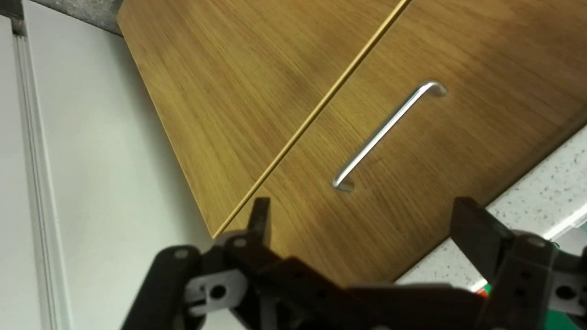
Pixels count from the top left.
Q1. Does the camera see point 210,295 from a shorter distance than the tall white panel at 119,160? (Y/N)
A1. Y

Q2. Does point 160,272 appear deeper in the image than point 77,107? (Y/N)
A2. N

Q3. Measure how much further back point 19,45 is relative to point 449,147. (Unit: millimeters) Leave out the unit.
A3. 331

